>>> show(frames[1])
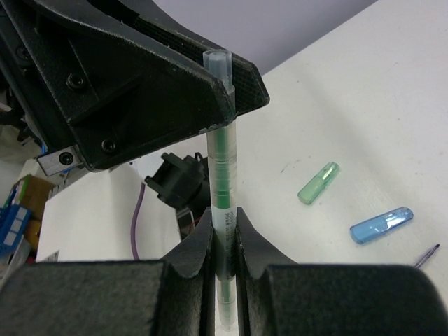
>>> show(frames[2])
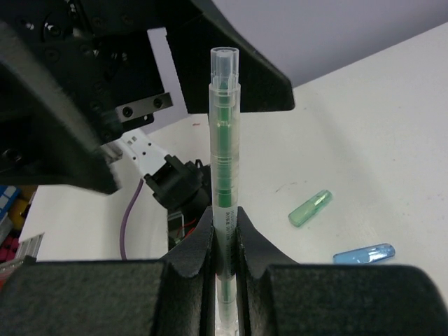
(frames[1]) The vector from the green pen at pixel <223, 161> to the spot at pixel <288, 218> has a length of 0.397 meters.
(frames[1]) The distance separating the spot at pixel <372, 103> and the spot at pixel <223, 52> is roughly 0.483 meters.
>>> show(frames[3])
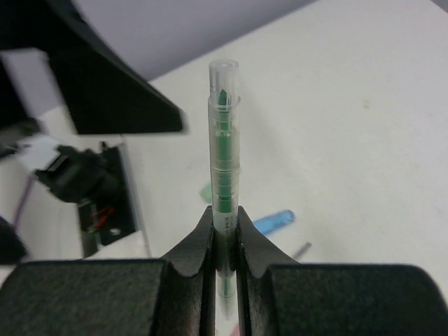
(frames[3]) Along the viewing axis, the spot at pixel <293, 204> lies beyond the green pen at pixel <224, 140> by 0.365 meters.
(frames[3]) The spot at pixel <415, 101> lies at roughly 0.469 meters from the camera.
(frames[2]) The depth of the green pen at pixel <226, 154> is 0.086 meters.
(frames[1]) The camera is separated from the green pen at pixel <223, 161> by 0.090 meters.
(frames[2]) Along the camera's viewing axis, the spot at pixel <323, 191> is 0.480 meters out.
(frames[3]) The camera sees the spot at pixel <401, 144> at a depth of 0.445 meters.
